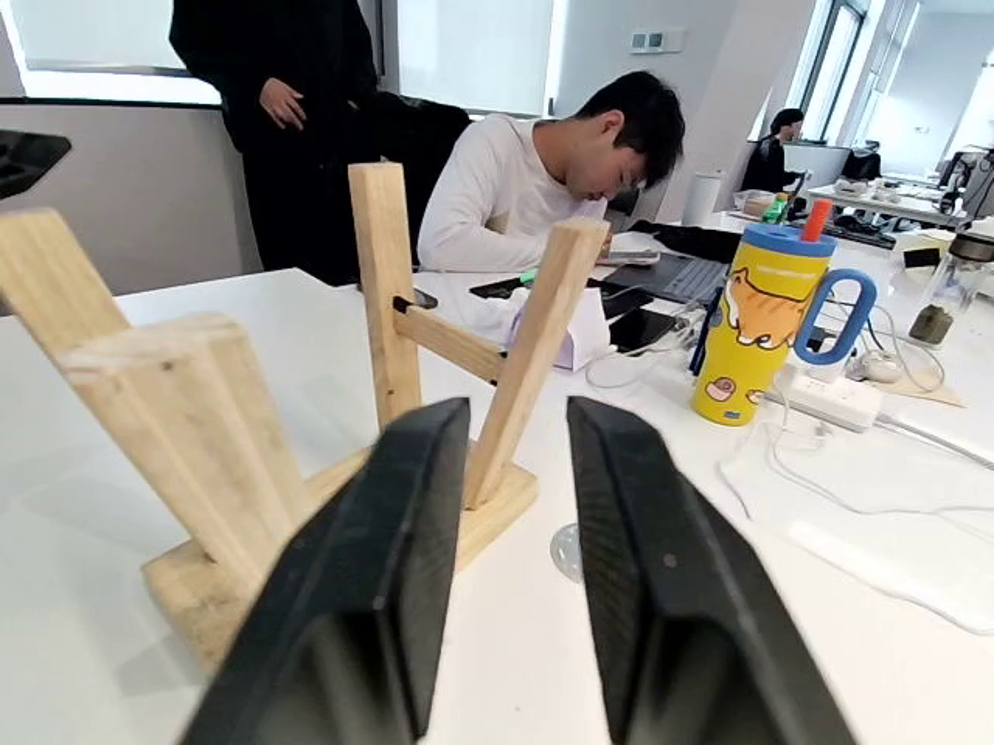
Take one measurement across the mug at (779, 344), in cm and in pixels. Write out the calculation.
True size ≈ 19.8 cm
Edge pixels: (751, 419), (821, 236)
Size in the image = √((821 - 751)² + (419 - 236)²) = 196 px
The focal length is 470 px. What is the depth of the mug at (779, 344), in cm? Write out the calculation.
Distance from the camera = focal length × true size / size in the image = 470 × 19.8 / 196 = 47.5 cm
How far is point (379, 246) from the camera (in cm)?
28.8
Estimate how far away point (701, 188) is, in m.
1.344
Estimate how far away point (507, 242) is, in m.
0.950
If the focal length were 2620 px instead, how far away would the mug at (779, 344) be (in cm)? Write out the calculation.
Distance from the camera = focal length × true size / size in the image = 2620 × 19.8 / 196 = 264.7 cm
